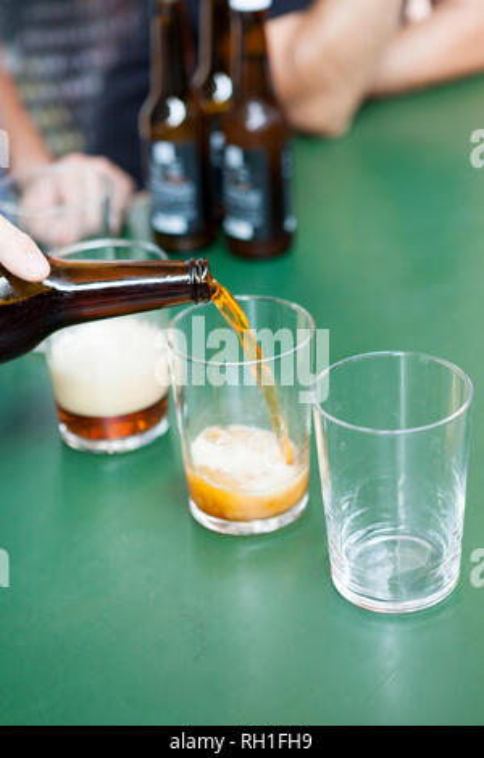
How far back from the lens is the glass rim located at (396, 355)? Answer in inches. Its depth is about 34.0in.
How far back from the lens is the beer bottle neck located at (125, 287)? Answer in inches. Its depth is about 35.2in.
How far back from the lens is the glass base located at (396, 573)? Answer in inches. Its depth is about 32.7in.
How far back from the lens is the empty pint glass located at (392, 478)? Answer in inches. Its depth is about 32.2in.
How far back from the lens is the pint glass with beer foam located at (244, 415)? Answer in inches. Its depth is about 37.1in.
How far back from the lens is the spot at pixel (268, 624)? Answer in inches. Its depth is about 32.4in.
